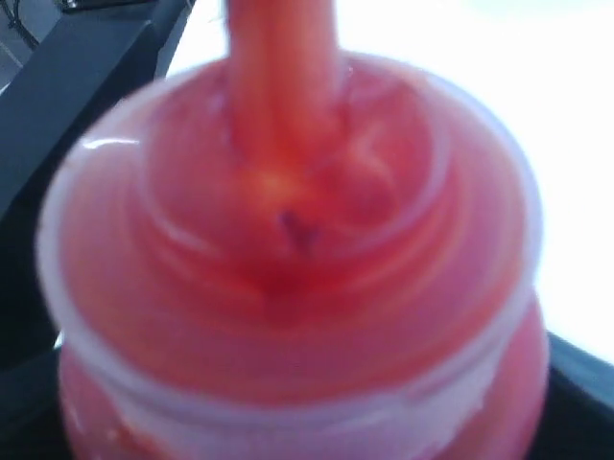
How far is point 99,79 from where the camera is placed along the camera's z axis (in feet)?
1.297

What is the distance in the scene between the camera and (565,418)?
9.5 cm

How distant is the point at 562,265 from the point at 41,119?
40.6cm

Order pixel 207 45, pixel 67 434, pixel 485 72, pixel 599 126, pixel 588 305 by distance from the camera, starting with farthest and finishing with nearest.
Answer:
pixel 207 45 → pixel 485 72 → pixel 599 126 → pixel 588 305 → pixel 67 434

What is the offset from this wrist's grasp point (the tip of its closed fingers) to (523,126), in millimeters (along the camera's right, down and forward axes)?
(119, -80, 144)

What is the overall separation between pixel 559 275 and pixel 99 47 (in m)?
0.380

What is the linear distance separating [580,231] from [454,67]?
0.435 feet

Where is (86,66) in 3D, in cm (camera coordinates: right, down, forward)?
(-18.5, -12.1, 40.2)

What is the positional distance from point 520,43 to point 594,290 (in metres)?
0.169

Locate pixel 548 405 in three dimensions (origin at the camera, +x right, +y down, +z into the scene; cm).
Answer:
(5.1, 4.1, 10.1)

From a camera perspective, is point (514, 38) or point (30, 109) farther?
point (30, 109)

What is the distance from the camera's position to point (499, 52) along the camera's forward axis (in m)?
0.301

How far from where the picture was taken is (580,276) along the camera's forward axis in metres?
0.212

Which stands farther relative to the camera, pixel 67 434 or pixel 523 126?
pixel 523 126

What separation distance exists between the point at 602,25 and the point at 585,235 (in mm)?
156

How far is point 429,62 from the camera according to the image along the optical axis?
0.309 metres

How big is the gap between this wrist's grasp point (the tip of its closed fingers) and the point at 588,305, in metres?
0.146

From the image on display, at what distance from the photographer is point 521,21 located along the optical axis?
312mm

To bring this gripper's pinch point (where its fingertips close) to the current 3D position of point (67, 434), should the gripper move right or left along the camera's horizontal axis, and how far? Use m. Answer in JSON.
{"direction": "left", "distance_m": 0.049}

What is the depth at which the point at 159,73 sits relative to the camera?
396mm

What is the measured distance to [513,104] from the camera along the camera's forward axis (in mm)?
275

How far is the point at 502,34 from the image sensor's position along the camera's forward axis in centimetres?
30.9

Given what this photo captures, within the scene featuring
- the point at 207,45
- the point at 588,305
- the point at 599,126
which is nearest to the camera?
the point at 588,305

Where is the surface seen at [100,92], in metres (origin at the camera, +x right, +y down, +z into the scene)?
(-0.172, -0.098, 0.396)

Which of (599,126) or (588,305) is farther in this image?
(599,126)
